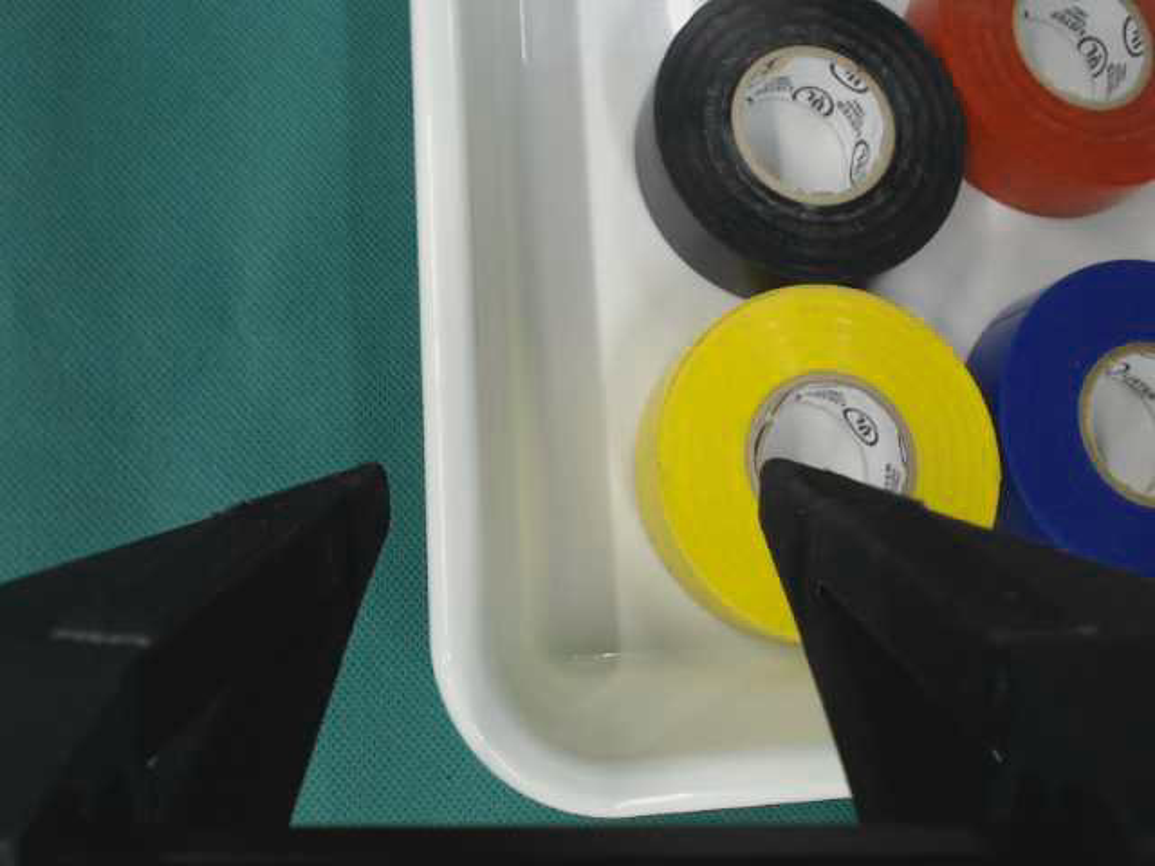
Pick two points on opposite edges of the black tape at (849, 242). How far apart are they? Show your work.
Real size ≈ 6.9 cm
Opposite edges: (657, 142), (964, 142)
Size in the image = 964 − 657 = 307 px
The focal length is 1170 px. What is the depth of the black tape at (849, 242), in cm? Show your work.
Depth = focal length × real size ÷ size in the image = 1170 × 6.9 ÷ 307 = 26.3 cm
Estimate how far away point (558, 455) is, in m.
0.247
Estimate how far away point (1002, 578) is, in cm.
10.0
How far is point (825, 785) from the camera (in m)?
0.203
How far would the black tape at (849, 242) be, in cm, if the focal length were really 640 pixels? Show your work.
Depth = focal length × real size ÷ size in the image = 640 × 6.9 ÷ 307 = 14.4 cm
